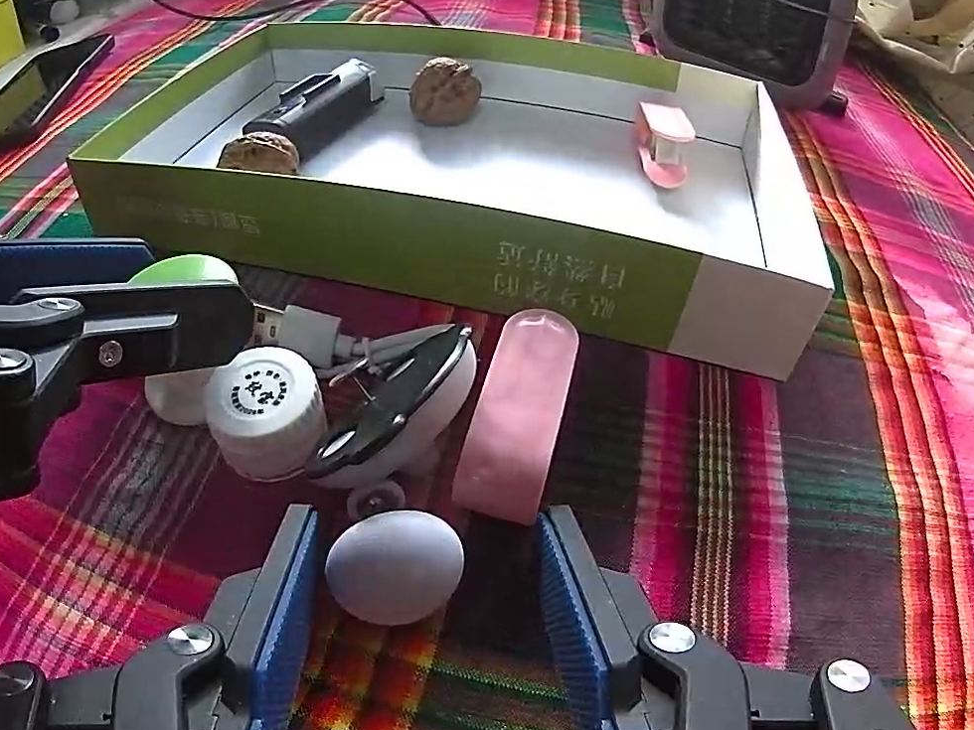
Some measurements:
Query: If you index the photo as a matrix with rows counted from the top, does the pale lilac egg @ x=396, y=564 sit in a later row than the black-and-white round gadget?
Result: yes
Query: To move the white bottle @ x=269, y=413 toward the frame edge it is already nearest, should the wrist yaw right or left?
Result: right
